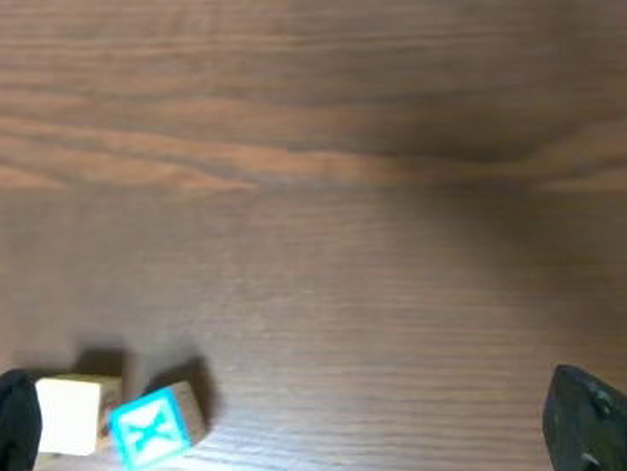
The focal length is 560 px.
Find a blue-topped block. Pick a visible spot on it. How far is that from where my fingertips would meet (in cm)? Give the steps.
Where the fingertips would meet: pixel (280, 417), depth ≈ 9.5 cm
Blue-topped block: pixel (158, 428), depth ≈ 24.3 cm
Ahead = object depth − fingertip depth = 24.3 − 9.5 = 14.8 cm
Right of the fingertips ≈ -5.4 cm
Down from the fingertips ≈ 6.0 cm
Total distance = √(ahead² + right² + down²) = √(14.8² + (-5.4)² + 6.0²) = 16.9 cm
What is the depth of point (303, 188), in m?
0.291
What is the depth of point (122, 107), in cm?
31.2
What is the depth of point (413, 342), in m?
0.269
